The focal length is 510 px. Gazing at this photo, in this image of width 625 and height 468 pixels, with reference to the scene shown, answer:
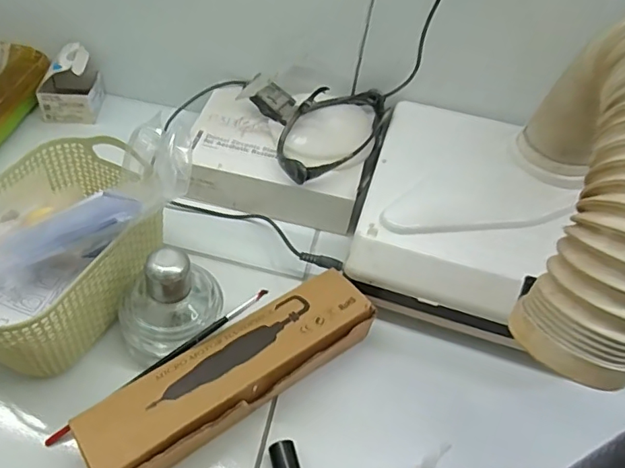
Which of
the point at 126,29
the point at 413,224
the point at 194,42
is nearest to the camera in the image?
the point at 413,224

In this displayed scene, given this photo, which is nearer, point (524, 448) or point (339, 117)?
point (524, 448)

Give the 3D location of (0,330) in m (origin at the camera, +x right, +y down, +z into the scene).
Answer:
(-0.182, 0.056, 0.281)

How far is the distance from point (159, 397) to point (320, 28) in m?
0.865

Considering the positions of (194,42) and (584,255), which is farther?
(194,42)

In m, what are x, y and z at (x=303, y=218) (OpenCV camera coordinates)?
(-0.010, -0.014, 0.475)

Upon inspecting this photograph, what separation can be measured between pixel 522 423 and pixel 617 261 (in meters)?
0.171

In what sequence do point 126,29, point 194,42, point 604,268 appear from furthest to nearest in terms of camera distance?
point 194,42 → point 126,29 → point 604,268

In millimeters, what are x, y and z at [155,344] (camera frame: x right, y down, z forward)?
(-110, 77, 347)

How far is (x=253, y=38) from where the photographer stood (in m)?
0.964

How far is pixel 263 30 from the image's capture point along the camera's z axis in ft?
3.182

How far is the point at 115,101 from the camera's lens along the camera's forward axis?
0.579 meters

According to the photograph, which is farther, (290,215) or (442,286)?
(290,215)

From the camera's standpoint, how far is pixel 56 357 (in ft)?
1.070

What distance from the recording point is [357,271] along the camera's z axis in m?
0.391

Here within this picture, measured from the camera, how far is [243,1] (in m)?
0.934

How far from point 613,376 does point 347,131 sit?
0.965 ft

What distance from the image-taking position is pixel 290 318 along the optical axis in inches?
14.29

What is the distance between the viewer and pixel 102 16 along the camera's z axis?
0.766 metres

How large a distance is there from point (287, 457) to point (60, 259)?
0.711 ft

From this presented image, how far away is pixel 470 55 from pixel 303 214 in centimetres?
20.1

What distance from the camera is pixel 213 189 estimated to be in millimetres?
469

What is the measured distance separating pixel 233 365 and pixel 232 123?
0.825 feet
